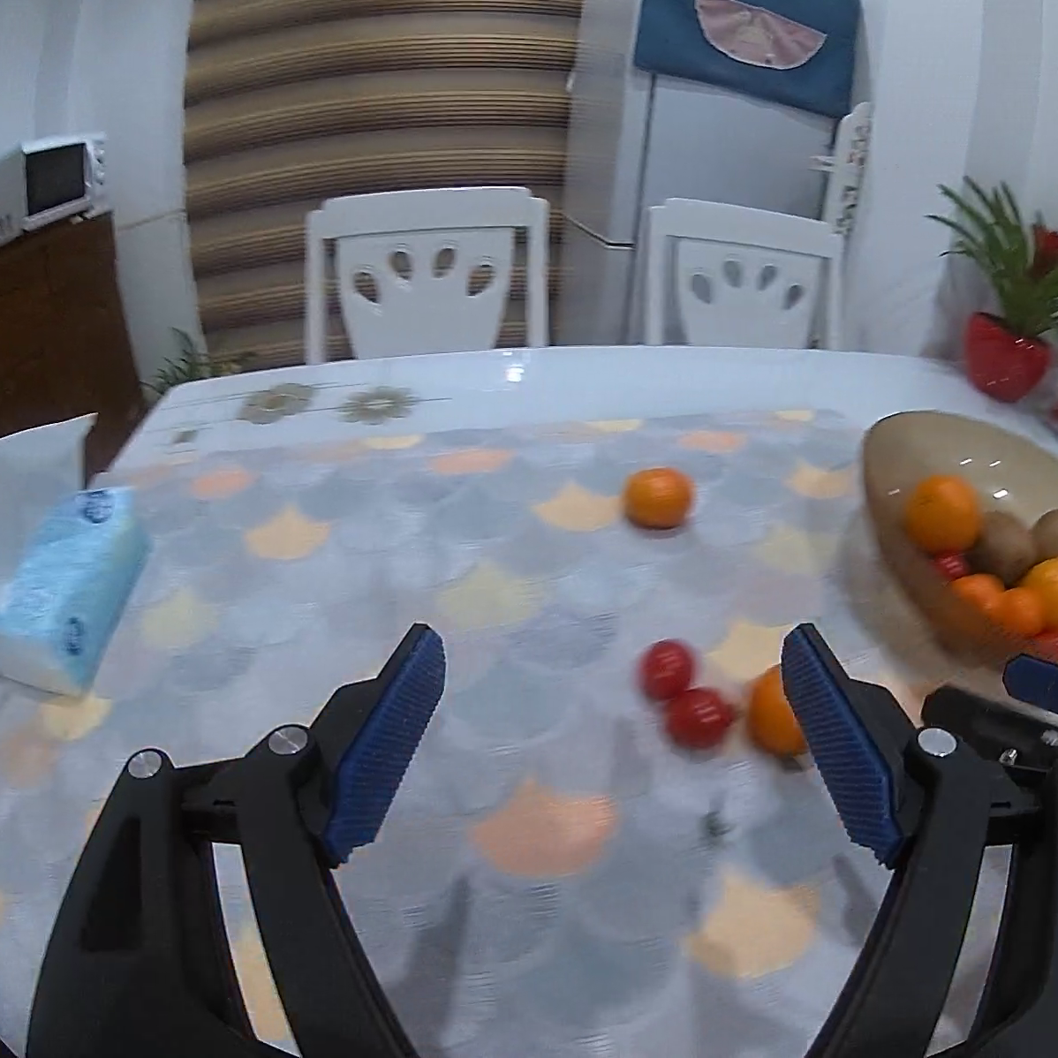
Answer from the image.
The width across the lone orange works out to 4.7 cm.
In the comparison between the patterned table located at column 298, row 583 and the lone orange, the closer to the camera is the patterned table.
